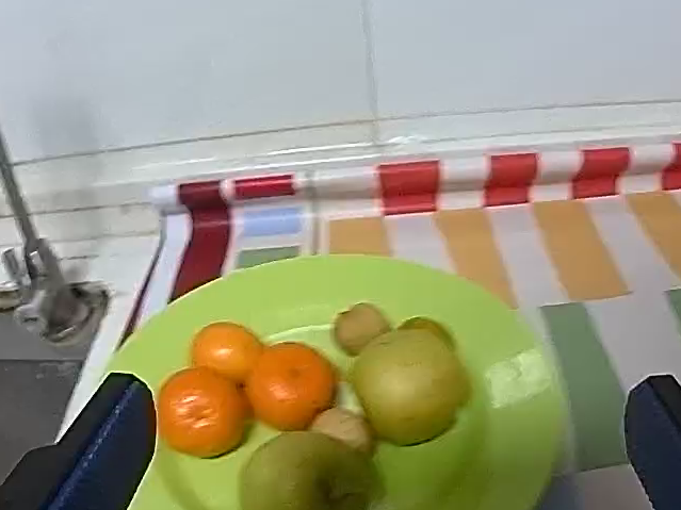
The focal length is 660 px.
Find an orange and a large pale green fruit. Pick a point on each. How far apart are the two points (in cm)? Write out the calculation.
Orange: pixel (198, 405), depth ~ 26.1 cm
Large pale green fruit: pixel (411, 381), depth ~ 25.9 cm
Difference in the image plane ~ 9.1 cm
Depth difference = 26.1 - 25.9 = 0.2 cm
Total distance = sqrt(difference in the image plane**2 + depth difference**2) = sqrt(9.1**2 + 0.2**2) = 9.1 cm
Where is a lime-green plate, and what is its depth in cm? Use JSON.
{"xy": [453, 496], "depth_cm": 24.5}
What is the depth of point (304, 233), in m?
0.439
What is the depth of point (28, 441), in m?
0.312
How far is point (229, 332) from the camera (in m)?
0.307
